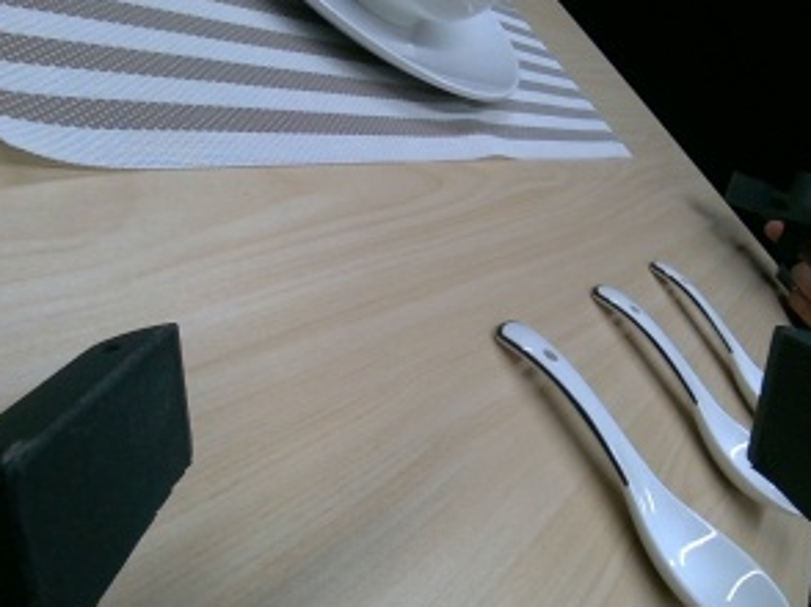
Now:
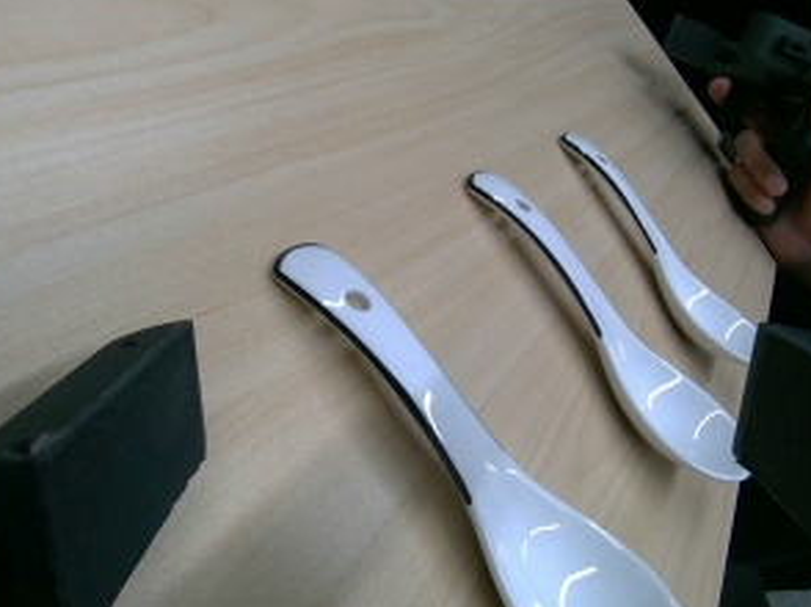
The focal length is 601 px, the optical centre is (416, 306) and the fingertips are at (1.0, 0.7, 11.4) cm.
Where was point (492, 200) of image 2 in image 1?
[611, 303]
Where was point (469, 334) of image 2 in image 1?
[609, 389]
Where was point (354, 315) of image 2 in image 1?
[549, 363]
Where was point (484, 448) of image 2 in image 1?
[631, 454]
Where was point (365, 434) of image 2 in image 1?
[555, 439]
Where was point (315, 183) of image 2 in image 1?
[509, 285]
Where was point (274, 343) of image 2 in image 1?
[501, 377]
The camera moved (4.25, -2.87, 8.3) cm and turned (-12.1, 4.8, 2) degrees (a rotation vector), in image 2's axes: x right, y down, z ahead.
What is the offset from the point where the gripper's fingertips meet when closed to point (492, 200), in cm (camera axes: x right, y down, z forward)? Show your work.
Match in image 1: (611, 303)
Lens distortion: small
Without the rotation = (611, 303) rotated by (12.1, -4.8, -2) degrees = (558, 170)
Disparity in x = 558 - 492 = 66 px
Pixels from centre = 558 - 416 = 142 px
Depth = (focal length * move right - pixels from centre * move ahead) / disparity = (601 * 4.25 - 142 * 8.3) / 66 = (2554.25 - 1178.6) / 66 = 1375.65 / 66 = 20.8 cm
Right of the camera = (x - centre x) * depth / focal length = (492 - 416) * 20.8 / 601 = 2.6 cm
Down from the camera = (y - centre y) * depth / focal length = (200 - 306) * 20.8 / 601 = -3.7 cm
Offset = (right, down, depth) - fingertips = (2.6, -3.7, 20.8) - (1.0, 0.7, 11.4) = (1.6, -4.4, 9.4) cm
Between the fingers? no
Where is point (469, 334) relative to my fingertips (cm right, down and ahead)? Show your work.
Match in image 1: (609, 389)
Lens distortion: small
Without the rotation = (609, 389) rotated by (12.1, -4.8, -2) degrees = (554, 255)
Disparity in x = 554 - 469 = 85 px
Pixels from centre = 554 - 416 = 138 px
Depth = (focal length * move right - pixels from centre * move ahead) / disparity = (601 * 4.25 - 138 * 8.3) / 85 = (2554.25 - 1145.4) / 85 = 1408.85 / 85 = 16.6 cm
Right of the camera = (x - centre x) * depth / focal length = (469 - 416) * 16.6 / 601 = 1.5 cm
Down from the camera = (y - centre y) * depth / focal length = (334 - 306) * 16.6 / 601 = 0.8 cm
Offset = (right, down, depth) - fingertips = (1.5, 0.8, 16.6) - (1.0, 0.7, 11.4) = (0.5, 0.1, 5.2) cm
Between the fingers? no
